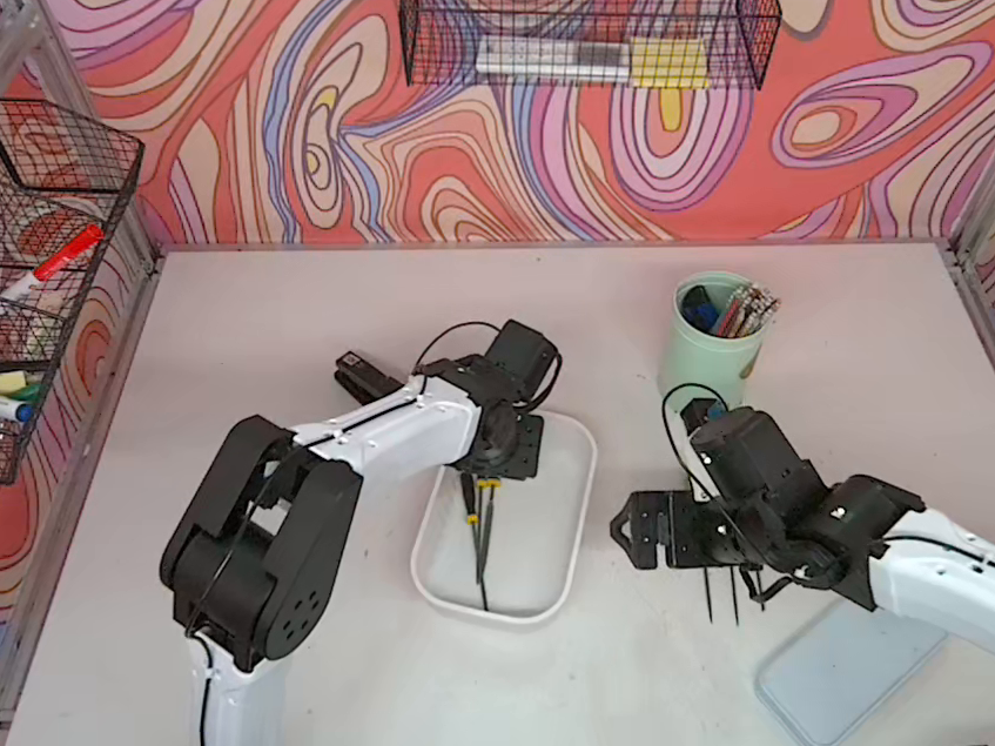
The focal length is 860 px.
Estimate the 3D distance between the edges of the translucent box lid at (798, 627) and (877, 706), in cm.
9.6
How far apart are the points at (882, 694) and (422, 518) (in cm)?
47.7
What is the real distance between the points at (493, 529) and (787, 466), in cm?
39.9
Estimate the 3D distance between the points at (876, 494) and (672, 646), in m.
0.36
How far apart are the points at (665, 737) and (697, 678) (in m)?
0.07
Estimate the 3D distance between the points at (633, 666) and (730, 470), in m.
0.31
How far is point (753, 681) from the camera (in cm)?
84.8
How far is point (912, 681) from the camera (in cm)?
83.6
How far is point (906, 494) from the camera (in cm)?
59.6
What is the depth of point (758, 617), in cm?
89.2
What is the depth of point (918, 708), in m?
0.84
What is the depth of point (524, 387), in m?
0.81
